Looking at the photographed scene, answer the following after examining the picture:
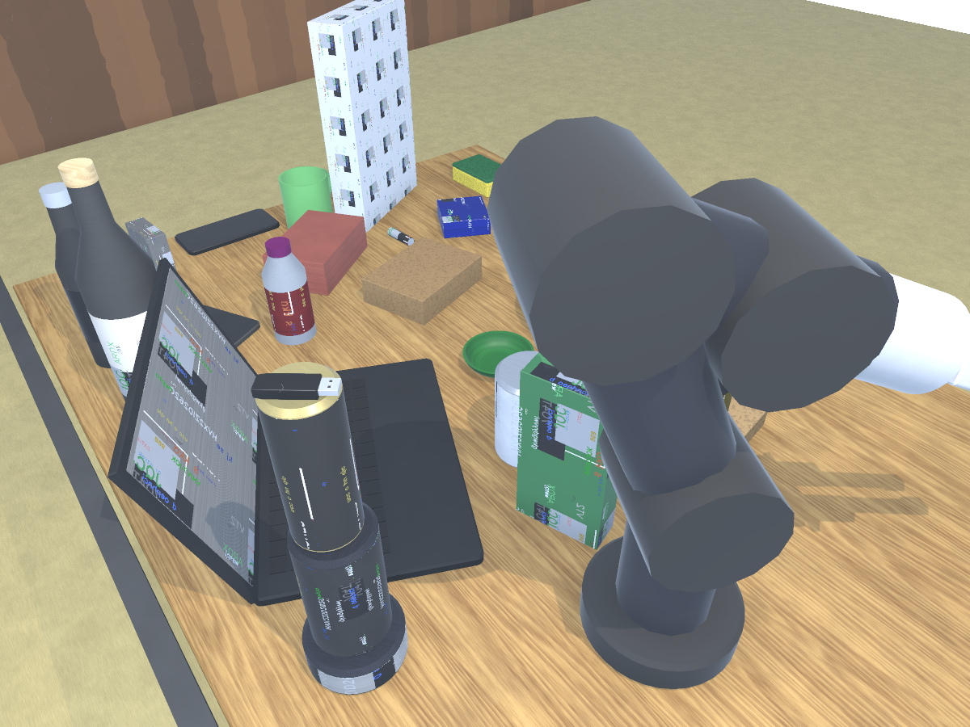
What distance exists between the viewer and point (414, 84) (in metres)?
3.664

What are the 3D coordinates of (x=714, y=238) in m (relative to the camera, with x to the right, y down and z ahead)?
(0.108, -0.058, 0.346)

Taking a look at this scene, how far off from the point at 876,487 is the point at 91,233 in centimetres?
83.2

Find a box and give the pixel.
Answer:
(562, 456)

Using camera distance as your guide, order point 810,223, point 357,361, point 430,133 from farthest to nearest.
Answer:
point 430,133 → point 357,361 → point 810,223

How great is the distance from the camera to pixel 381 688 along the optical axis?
603 mm

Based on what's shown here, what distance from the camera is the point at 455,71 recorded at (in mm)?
3820

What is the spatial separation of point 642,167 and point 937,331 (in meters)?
0.245

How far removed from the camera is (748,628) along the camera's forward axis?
0.643m

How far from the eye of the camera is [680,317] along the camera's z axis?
37.1cm

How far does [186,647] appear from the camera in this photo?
1295mm

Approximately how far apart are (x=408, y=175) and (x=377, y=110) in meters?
0.170

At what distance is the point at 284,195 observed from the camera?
1169mm

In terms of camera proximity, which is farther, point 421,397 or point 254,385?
point 421,397

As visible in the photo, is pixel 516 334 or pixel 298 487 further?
pixel 516 334

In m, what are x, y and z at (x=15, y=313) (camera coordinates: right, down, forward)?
(-0.529, -0.057, 0.832)

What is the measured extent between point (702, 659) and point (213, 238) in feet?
3.126

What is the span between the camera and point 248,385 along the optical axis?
84.3 centimetres
